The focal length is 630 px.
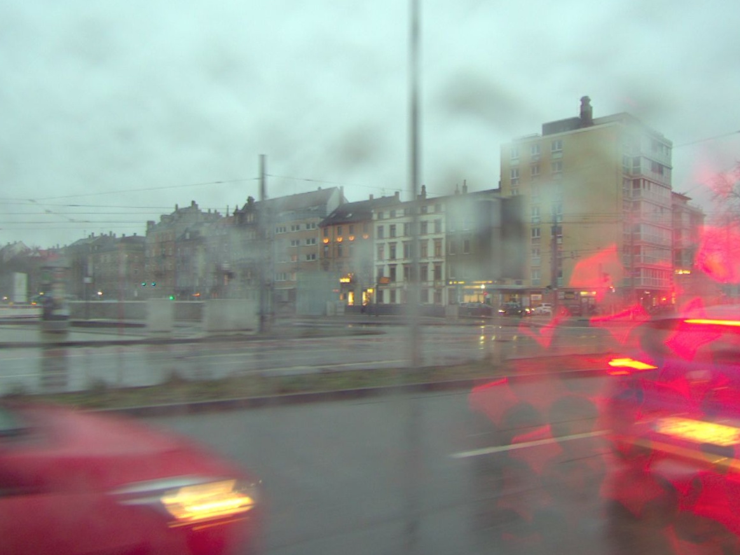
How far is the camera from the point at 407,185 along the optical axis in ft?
37.2

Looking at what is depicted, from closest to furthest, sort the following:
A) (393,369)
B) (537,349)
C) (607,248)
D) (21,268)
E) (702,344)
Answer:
(702,344)
(393,369)
(537,349)
(21,268)
(607,248)

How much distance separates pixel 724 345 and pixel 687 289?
2605 inches

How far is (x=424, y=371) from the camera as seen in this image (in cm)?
1106

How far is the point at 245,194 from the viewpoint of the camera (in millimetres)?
35212

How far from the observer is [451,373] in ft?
33.3

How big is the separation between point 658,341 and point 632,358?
0.77 ft

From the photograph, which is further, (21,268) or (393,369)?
(21,268)

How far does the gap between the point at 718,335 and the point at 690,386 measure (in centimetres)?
40

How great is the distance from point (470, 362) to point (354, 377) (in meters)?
3.90

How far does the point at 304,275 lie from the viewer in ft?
201

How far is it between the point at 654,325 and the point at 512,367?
677cm

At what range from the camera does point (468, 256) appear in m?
13.3

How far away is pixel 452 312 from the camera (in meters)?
53.3

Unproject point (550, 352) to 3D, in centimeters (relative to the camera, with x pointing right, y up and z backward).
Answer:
(427, -173, -1554)

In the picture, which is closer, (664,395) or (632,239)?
(664,395)

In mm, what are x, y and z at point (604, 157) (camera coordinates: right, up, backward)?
(28755, 14183, -81587)

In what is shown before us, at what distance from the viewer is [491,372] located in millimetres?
10544

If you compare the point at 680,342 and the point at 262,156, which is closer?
the point at 680,342

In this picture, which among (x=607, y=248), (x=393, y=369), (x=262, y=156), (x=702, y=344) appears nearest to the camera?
(x=702, y=344)

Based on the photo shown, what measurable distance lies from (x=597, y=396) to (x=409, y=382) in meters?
4.62

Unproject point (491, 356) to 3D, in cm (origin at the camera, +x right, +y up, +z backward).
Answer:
(237, -151, -1272)

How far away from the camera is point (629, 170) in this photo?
84.3 m
